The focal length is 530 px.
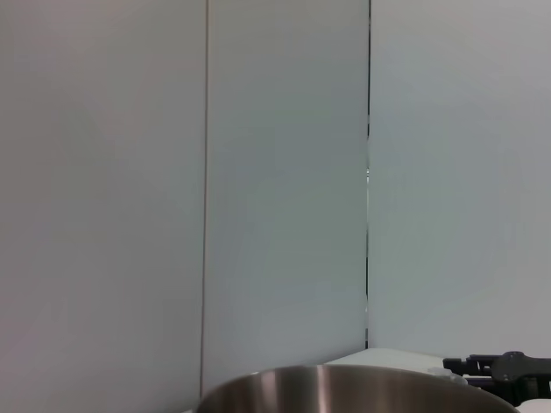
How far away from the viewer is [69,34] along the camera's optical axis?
1.674 ft

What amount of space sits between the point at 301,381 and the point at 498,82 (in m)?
0.59

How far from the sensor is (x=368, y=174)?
3.136 feet

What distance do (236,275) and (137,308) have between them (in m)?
0.15

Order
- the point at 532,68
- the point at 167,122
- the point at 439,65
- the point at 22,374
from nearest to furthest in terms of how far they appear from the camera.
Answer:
the point at 22,374 < the point at 167,122 < the point at 532,68 < the point at 439,65

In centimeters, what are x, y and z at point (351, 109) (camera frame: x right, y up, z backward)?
(13.0, 16.6, -91.7)

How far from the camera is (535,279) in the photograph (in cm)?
77.4

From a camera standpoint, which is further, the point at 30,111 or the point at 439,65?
the point at 439,65

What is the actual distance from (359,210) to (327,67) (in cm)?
24.8

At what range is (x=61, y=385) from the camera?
502 mm

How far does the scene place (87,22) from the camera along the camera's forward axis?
52.5 centimetres

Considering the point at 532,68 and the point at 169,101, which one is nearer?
the point at 169,101

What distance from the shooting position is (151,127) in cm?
58.5

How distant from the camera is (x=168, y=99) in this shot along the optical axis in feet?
1.98

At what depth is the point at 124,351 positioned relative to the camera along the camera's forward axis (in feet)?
1.82

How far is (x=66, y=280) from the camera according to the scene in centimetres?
50.4

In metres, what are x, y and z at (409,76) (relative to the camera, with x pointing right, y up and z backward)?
(0.228, 0.222, -0.917)

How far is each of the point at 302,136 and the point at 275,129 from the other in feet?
0.21

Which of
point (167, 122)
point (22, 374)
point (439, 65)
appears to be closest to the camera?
point (22, 374)

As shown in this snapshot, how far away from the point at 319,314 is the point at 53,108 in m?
0.50

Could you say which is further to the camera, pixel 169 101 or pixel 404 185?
pixel 404 185

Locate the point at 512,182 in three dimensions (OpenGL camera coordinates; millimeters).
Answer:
(349, 36, -801)

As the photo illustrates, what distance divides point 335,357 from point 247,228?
0.968ft
